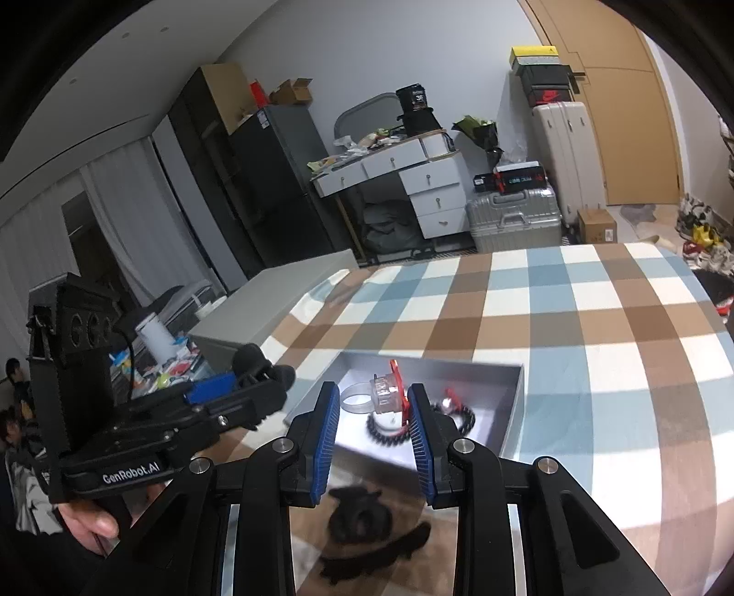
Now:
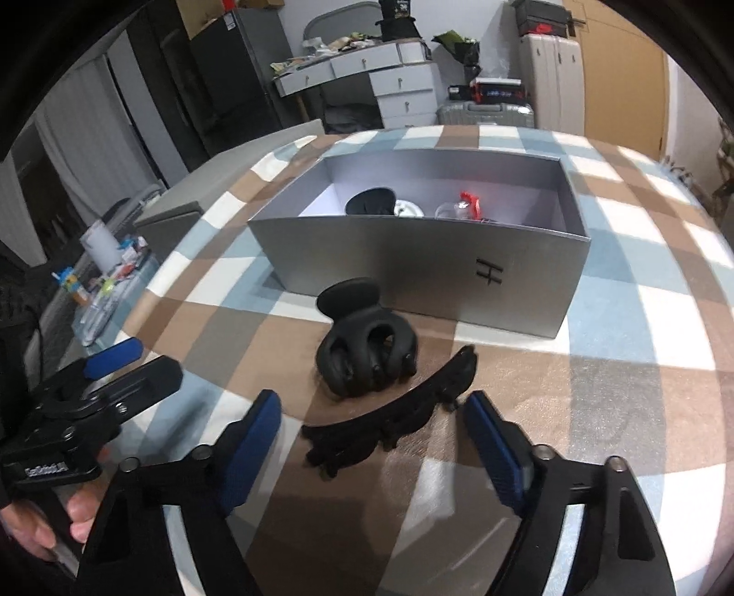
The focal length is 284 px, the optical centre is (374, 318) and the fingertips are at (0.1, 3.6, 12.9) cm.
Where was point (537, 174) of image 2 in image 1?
[504, 378]
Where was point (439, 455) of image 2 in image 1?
[398, 581]
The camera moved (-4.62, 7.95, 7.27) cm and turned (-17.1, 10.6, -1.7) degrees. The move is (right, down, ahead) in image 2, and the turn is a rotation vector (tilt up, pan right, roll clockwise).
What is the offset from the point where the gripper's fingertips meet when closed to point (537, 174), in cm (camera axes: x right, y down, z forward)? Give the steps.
Same point in image 1: (504, 378)
Lens distortion: too large to triangulate
Estimated depth ≈ 14.6 cm
Right of the camera ≈ 10.8 cm
Down from the camera ≈ -9.4 cm
From the fingertips = (right, down, depth) - fingertips = (10.8, -9.4, 14.6) - (0.1, 3.6, 12.9) = (10.7, -13.0, 1.7) cm
Between the fingers? no
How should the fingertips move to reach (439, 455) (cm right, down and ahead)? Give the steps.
Same point in image 1: (398, 581)
Lens distortion: large, but it has little effect on this depth
With the camera's turn undone = (398, 581) rotated by (17.1, -10.6, 1.7) degrees = (340, 455)
Disparity in x = 340 - 439 = -99 px
Pixels from centre = 340 - 374 = -34 px
Depth = (focal length × move right - pixels from centre × move ahead) / disparity = (284 × (-4.62) - (-34) × 7.27) / (-99) = (-1312.08 - (-247.18)) / (-99) = -1064.9 / (-99) = 10.8 cm
Right of the camera ≈ 2.8 cm
Down from the camera ≈ 5.9 cm
From the fingertips = (right, down, depth) - fingertips = (2.8, 5.9, 10.8) - (0.1, 3.6, 12.9) = (2.7, 2.3, -2.1) cm
Between the fingers? maybe
